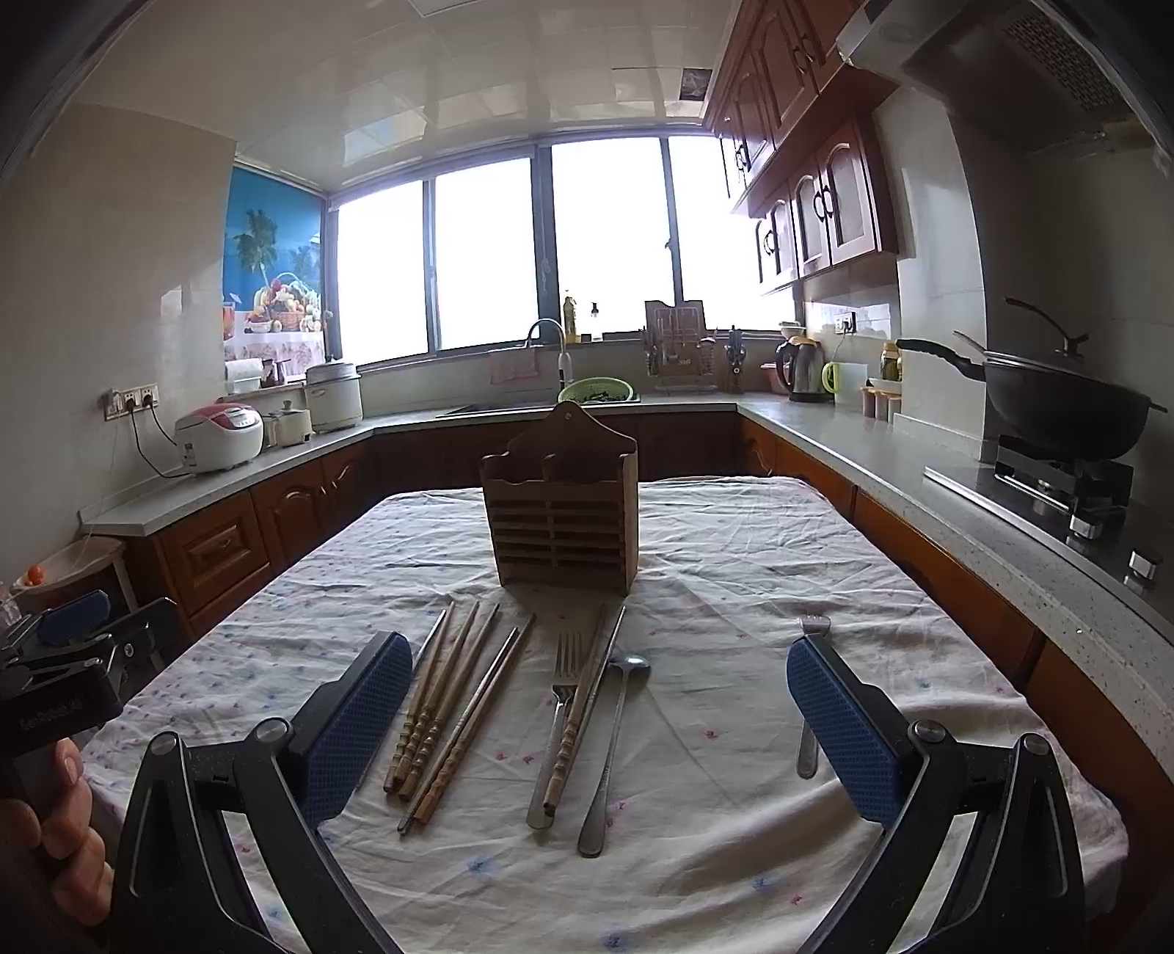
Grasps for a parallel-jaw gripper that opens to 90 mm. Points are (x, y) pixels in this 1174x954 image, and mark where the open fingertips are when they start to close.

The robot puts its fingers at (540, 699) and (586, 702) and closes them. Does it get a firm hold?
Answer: No

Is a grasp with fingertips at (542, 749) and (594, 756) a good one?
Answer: Yes

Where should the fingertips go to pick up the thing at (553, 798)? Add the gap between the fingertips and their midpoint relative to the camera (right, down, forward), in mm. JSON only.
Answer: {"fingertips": [[544, 748], [591, 752]], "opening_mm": 30, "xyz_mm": [-18, 154, 252]}

